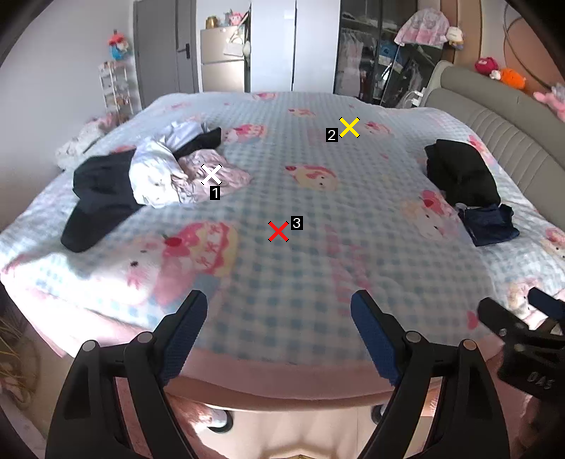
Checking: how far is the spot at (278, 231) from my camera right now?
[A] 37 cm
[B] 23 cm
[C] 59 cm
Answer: [A] 37 cm
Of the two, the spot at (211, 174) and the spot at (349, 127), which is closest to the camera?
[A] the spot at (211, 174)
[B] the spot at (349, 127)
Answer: [A] the spot at (211, 174)
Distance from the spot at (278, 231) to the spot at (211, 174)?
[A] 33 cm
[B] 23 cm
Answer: [B] 23 cm
